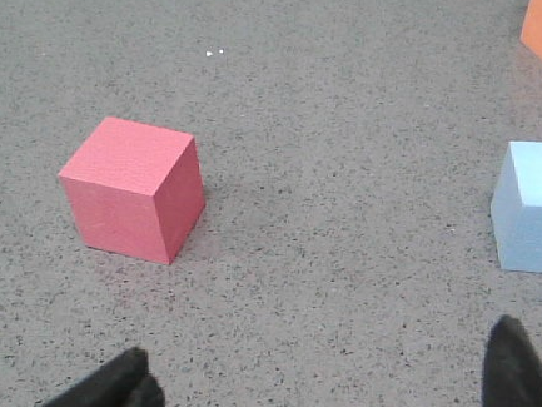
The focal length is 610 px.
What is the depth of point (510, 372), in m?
0.104
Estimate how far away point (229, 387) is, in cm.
33.7
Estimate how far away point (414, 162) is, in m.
0.473
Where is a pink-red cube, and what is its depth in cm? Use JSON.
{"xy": [130, 180], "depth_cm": 35.7}
